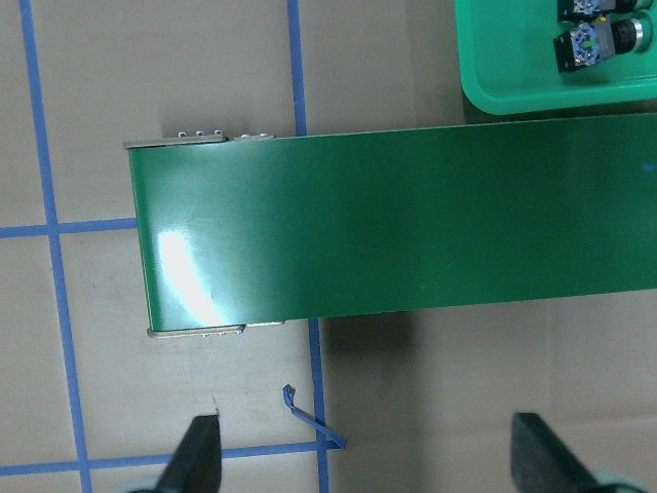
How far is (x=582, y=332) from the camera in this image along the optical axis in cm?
48.6

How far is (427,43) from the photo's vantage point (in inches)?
17.53

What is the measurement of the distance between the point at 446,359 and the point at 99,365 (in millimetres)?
344

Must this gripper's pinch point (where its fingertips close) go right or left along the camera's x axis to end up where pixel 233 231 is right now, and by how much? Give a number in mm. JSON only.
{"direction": "left", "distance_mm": 92}

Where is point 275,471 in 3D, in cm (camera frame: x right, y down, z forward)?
(-5.9, 23.2, 48.7)

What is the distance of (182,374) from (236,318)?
124 millimetres

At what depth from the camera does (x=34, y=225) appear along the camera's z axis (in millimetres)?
446

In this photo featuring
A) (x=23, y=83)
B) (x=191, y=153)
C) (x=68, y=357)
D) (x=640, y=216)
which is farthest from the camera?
(x=68, y=357)

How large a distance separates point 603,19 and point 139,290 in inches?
19.53

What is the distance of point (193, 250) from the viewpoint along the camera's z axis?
385 millimetres

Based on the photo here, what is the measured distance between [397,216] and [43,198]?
0.329 metres

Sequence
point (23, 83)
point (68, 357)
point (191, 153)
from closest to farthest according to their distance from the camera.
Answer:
point (191, 153) < point (23, 83) < point (68, 357)

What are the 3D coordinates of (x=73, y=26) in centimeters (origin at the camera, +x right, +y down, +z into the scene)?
(-23.5, -19.9, 42.8)

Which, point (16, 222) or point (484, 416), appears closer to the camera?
point (16, 222)

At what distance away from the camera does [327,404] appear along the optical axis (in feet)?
1.578

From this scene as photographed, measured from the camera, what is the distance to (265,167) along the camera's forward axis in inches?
14.95

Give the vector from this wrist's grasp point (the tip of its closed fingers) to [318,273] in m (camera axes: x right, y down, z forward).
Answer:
(-0.023, -0.036, 0.230)

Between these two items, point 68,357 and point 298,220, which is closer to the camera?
point 298,220

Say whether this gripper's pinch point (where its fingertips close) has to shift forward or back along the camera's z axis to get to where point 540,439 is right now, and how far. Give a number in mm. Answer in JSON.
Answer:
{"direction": "back", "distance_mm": 34}

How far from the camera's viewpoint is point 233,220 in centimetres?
38.3

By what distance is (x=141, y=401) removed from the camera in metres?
0.471

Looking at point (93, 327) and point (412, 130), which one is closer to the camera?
point (412, 130)

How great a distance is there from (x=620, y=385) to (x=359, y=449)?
28.0cm

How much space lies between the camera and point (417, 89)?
1.475 ft

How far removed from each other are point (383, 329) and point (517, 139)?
21.6cm

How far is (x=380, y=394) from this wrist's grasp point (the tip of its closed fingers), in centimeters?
33.7

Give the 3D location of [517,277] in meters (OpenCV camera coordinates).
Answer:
(0.156, 0.027, 0.400)
